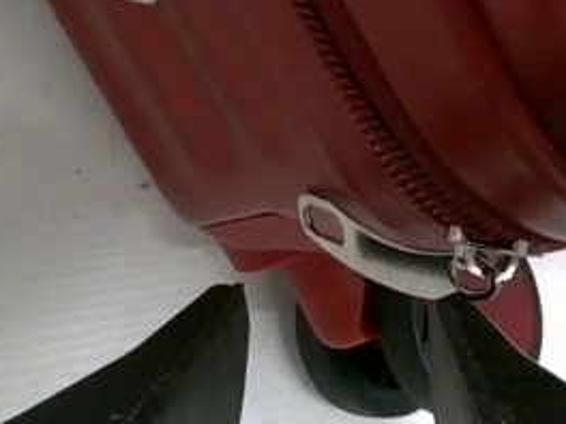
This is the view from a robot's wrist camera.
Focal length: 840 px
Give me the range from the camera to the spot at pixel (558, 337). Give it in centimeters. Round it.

Depth: 30 cm.

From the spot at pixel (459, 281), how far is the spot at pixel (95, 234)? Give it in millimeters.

Around 118 mm.

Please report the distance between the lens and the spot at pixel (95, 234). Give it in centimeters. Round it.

Close to 22 cm.

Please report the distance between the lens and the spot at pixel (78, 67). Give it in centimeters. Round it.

Somewhere near 22 cm.

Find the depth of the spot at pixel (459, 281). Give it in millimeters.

127 mm or so.

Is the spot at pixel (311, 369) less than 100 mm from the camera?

No

